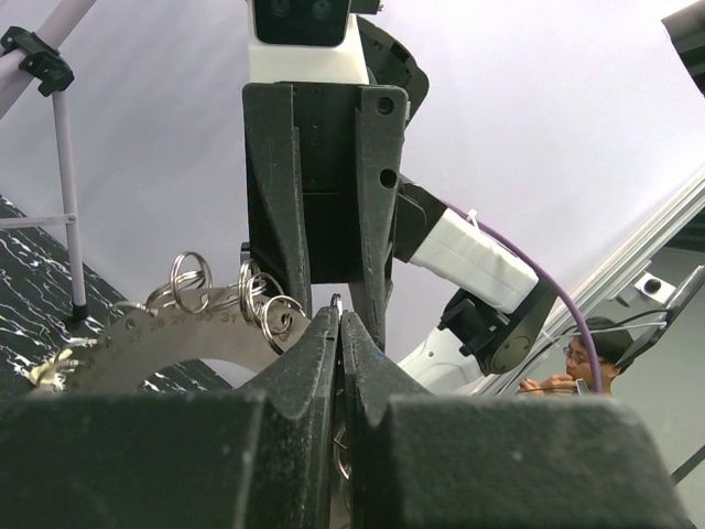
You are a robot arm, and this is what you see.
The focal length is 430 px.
[request] How far does the camera sit from point column 535, row 251?
[reply] about 777 mm
[request] I need to know which is nearer the camera, point column 322, row 339 or point column 554, row 285.
[reply] point column 322, row 339
[request] What's the camera depth reading for point column 21, row 75?
[reply] about 391 mm
[request] Depth to point column 292, row 76, please.
[reply] about 195 mm
[request] In this picture, how far from the camera is point column 207, row 203?
[reply] about 722 mm
[request] For this image, determine the depth of point column 122, row 112.
[reply] about 689 mm
[request] Point column 292, row 76 from point column 322, row 339, distance?
[reply] about 136 mm
